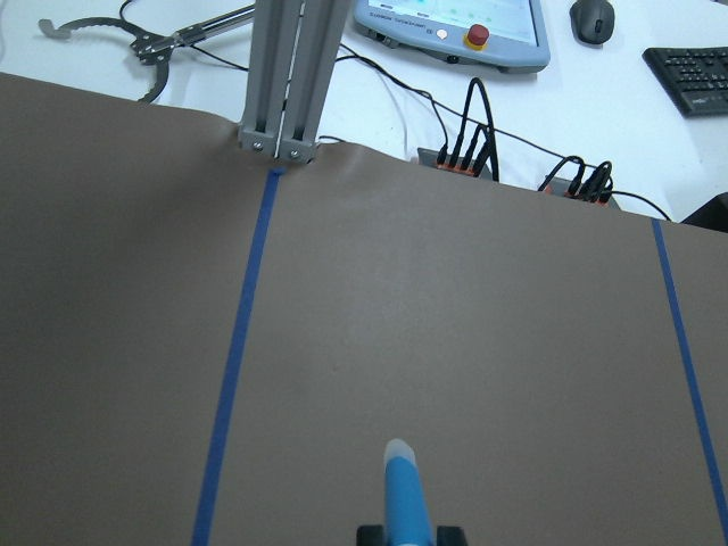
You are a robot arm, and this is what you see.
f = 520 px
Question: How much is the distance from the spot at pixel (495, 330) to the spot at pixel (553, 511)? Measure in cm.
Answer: 13.9 centimetres

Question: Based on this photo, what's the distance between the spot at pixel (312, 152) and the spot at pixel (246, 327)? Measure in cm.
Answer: 17.5 centimetres

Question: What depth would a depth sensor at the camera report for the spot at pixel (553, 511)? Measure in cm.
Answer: 36.3 centimetres

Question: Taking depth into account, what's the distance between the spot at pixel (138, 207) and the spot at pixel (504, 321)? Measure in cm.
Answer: 31.0 centimetres

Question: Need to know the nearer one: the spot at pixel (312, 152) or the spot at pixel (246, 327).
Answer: the spot at pixel (246, 327)

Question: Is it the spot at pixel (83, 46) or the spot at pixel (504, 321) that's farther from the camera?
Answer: the spot at pixel (83, 46)

